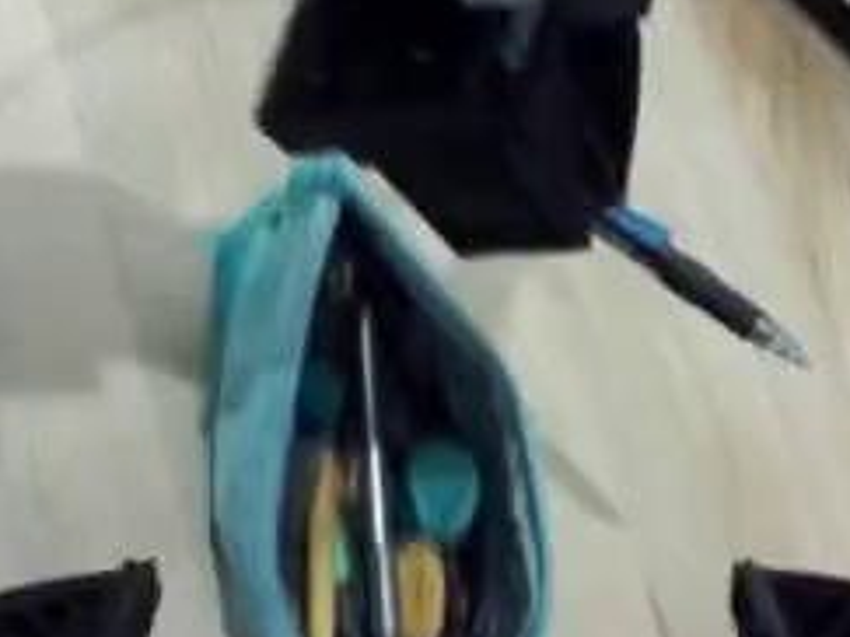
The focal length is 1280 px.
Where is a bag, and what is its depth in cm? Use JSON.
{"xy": [320, 222], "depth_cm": 44.3}
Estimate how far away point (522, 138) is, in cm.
27.9
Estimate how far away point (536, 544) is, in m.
0.435
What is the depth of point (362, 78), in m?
0.282
